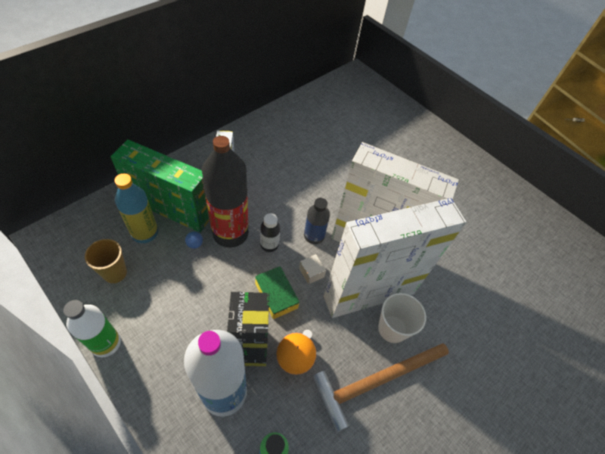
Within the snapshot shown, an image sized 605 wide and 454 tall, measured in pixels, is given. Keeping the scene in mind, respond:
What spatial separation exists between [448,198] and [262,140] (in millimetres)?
610

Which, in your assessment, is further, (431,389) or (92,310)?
(431,389)

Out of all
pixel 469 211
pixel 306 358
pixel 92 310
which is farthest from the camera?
pixel 469 211

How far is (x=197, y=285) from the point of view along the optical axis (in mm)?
949

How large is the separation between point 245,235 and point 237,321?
13.04 inches

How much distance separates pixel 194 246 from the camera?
3.205ft

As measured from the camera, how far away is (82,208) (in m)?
1.034

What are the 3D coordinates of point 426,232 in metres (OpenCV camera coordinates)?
(0.209, 0.010, 0.713)

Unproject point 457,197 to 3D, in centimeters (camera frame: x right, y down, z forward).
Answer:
(42.7, -8.0, 115.8)

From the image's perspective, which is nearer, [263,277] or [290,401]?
[290,401]

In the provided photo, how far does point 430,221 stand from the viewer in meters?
0.726

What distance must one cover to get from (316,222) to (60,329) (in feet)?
4.028

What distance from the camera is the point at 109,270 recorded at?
0.872 metres

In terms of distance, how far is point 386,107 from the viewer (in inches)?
52.66

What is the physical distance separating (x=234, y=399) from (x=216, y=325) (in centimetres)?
20.6

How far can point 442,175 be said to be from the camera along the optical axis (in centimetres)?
81.0

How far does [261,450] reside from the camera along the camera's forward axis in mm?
685
